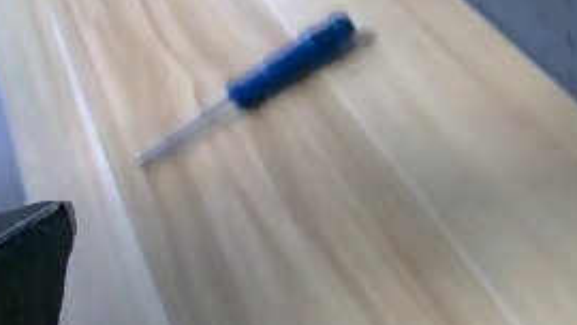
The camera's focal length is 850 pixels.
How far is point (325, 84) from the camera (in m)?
0.49
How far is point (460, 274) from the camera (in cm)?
38.1
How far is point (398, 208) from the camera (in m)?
0.42
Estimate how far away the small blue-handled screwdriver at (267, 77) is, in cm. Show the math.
Real size ≈ 14.9 cm
Endpoints: (140, 156), (353, 25)
Size in the image = √((353 - 140)² + (156 - 25)²) = 250 px
Distance = focal length · real size / size in the image = 850 · 14.9 / 250 = 50.7 cm
